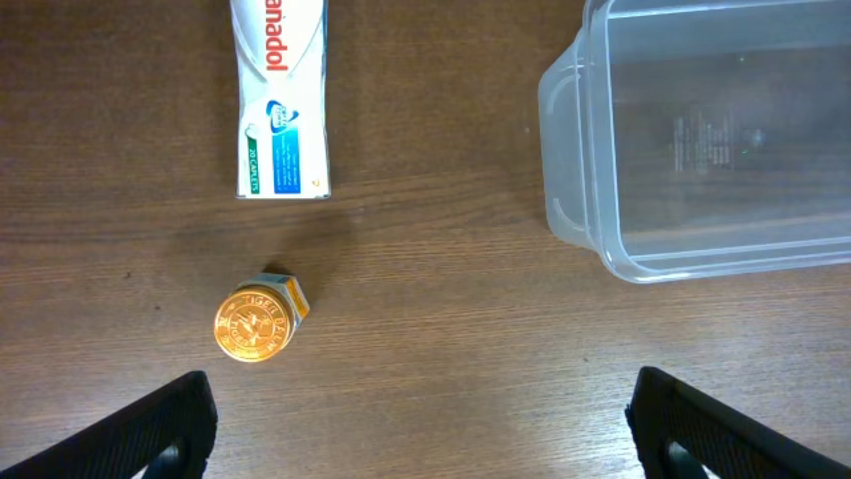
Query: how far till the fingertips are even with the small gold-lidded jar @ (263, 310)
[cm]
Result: ~11cm.
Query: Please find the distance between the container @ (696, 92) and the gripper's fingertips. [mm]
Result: ~293mm.
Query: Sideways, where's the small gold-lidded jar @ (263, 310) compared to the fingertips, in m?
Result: Left 0.08m.
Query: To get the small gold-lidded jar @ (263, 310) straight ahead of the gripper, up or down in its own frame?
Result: Down.
